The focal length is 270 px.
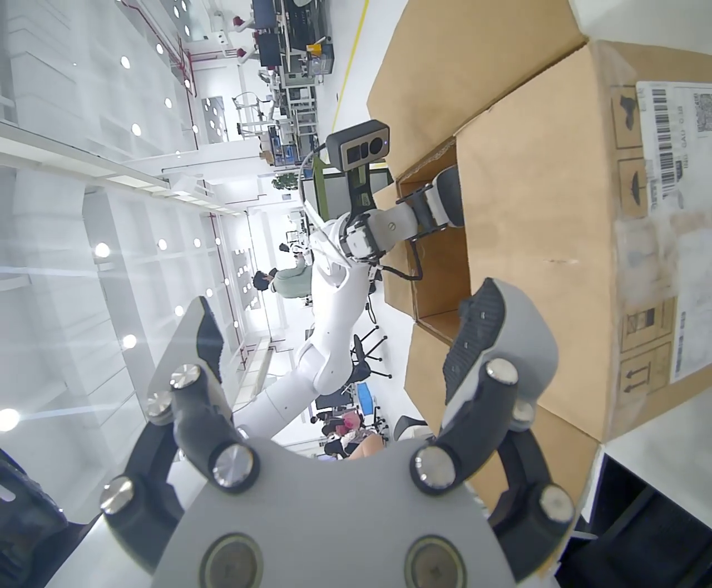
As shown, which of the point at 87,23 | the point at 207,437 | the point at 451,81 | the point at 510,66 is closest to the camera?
the point at 207,437

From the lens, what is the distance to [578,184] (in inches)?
5.58

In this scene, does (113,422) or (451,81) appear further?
(113,422)

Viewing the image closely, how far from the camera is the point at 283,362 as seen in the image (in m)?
6.60

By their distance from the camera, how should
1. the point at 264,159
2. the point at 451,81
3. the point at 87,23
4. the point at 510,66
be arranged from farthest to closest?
the point at 264,159 > the point at 87,23 > the point at 451,81 > the point at 510,66

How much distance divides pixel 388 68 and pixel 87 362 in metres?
5.46

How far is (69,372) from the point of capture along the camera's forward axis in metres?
3.46

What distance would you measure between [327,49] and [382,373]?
460.6cm

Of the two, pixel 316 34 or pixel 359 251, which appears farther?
pixel 316 34

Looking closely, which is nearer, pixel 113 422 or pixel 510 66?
pixel 510 66

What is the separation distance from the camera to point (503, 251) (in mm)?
209

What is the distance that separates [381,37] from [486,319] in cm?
285.3

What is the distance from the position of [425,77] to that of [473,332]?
259mm

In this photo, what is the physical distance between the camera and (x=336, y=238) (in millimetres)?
343

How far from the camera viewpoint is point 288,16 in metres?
3.46

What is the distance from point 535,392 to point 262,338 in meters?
7.35

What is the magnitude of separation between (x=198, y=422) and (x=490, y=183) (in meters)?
0.24

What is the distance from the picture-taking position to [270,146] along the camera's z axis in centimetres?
600.7

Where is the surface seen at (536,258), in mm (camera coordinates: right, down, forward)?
(133, -17, 180)

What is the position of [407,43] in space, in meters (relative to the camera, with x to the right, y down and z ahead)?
(0.058, -0.230, 0.240)

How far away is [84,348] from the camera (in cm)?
375.5

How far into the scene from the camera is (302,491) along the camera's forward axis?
54 millimetres

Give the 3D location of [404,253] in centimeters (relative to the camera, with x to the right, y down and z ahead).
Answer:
(9.3, -4.9, 43.5)
